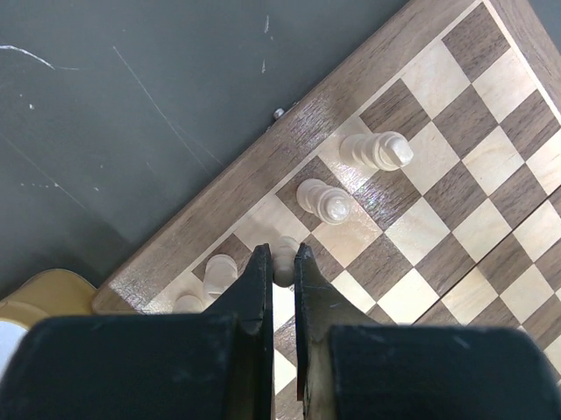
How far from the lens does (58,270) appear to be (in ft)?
0.629

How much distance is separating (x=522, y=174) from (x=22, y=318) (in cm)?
27.2

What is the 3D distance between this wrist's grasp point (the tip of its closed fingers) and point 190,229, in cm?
6.0

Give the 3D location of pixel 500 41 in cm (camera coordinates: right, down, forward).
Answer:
(12.0, -9.4, 18.9)

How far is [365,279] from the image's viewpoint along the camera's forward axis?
20.0 centimetres

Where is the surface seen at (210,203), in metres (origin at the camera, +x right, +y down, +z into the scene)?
(-0.039, -0.004, 0.179)

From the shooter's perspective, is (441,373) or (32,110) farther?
(32,110)

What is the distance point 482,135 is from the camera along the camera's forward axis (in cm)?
19.6

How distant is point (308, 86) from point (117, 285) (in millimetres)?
153

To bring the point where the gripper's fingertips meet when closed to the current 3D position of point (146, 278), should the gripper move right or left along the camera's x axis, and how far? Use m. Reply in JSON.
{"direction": "left", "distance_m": 0.074}

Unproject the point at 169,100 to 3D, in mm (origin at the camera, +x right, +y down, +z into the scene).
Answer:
(-64, -62, 190)

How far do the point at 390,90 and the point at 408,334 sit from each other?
17.5 centimetres

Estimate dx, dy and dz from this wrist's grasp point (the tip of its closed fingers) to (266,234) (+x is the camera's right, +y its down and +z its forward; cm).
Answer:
(-1.1, -0.6, 3.7)

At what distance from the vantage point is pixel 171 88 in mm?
189

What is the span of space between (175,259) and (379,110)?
0.135 metres

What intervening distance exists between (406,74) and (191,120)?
121 millimetres

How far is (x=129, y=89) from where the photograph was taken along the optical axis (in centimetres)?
18.6

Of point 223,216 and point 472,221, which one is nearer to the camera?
point 223,216

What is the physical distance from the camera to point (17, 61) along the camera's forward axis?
17.5 cm

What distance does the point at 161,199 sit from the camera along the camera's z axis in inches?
7.81

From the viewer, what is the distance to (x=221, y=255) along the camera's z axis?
18.2 cm

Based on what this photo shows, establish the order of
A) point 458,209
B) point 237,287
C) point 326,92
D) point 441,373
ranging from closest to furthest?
point 441,373, point 237,287, point 326,92, point 458,209

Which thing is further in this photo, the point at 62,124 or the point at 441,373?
the point at 62,124

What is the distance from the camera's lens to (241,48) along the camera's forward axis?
19.1 cm

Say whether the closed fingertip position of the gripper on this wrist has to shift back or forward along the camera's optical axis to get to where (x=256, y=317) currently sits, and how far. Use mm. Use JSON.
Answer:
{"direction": "back", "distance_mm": 74}

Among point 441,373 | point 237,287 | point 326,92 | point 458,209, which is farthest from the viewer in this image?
point 458,209

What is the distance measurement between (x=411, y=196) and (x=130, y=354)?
18.7cm
